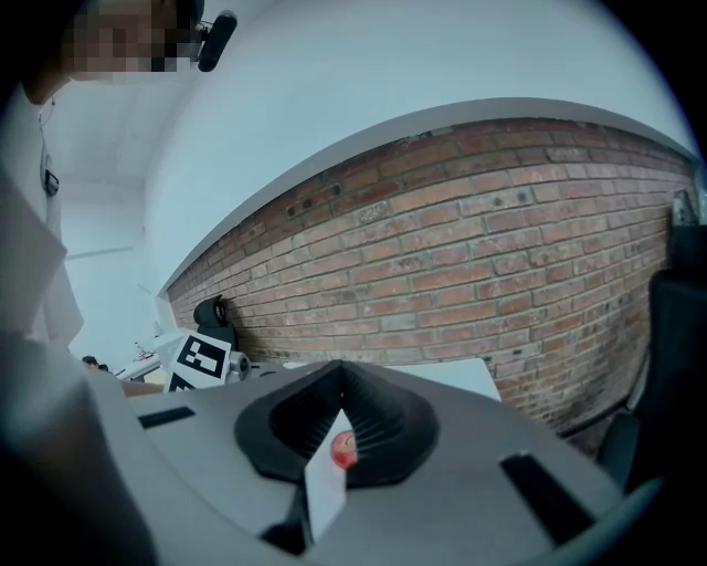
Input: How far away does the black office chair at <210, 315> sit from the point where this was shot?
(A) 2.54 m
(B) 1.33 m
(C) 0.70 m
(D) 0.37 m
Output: (C) 0.70 m
